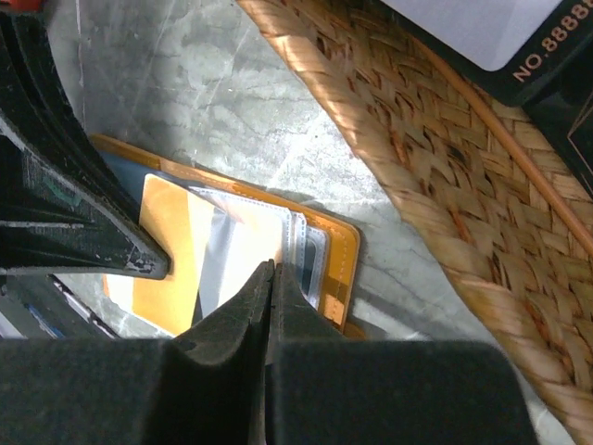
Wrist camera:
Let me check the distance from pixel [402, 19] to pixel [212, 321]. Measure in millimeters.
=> Roughly 78 millimeters in a straight line.
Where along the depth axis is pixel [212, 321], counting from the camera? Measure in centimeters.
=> I'd say 9.0 centimeters.
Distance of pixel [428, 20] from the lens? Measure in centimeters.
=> Maybe 8.4 centimeters.
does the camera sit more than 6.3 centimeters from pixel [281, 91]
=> yep
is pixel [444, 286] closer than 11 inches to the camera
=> yep
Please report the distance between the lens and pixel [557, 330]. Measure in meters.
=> About 0.064 meters.
